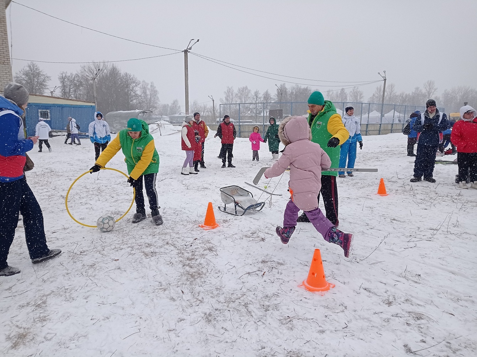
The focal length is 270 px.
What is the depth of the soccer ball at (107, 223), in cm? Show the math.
Edges: (96, 222), (115, 222)
Real size ≈ 31.6 cm
Size in pixels = 115 − 96 = 19 px
Depth = focal length × real size ÷ size in pixels = 270 × 31.6 ÷ 19 = 449.1 cm
